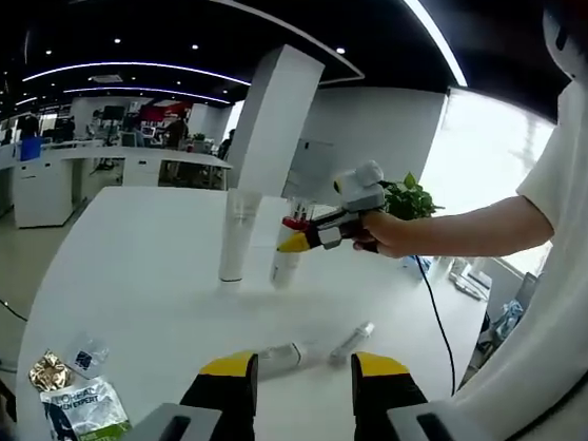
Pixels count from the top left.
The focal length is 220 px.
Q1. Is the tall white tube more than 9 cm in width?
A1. no

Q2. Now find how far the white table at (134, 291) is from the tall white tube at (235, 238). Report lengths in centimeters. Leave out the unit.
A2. 20.0

